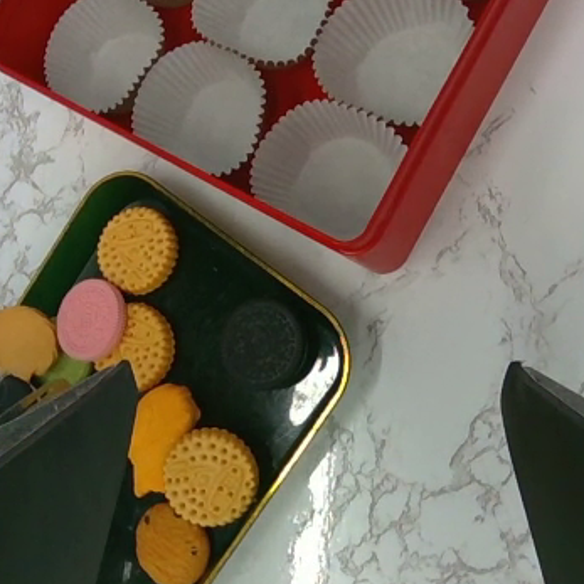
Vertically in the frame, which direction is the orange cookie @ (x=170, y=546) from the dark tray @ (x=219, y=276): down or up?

down

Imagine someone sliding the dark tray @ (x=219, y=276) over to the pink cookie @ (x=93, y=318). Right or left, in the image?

left

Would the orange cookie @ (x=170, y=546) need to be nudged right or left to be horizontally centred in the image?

right

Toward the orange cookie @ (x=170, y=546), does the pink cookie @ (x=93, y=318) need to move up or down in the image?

down

